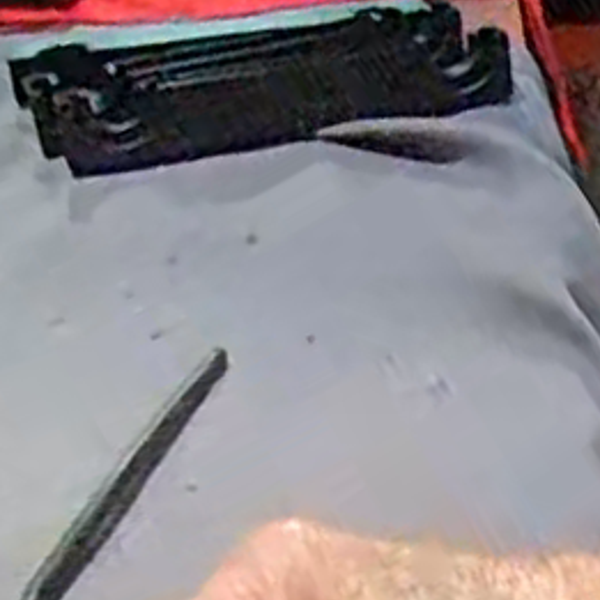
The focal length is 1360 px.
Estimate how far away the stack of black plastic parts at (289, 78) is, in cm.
60.6
